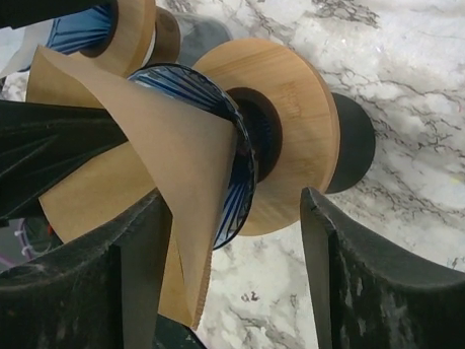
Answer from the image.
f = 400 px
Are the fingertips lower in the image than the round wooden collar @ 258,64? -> Yes.
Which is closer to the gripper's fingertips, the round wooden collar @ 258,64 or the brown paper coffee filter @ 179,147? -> Closest is the brown paper coffee filter.
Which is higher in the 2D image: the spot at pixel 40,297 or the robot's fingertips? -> The robot's fingertips are higher in the 2D image.
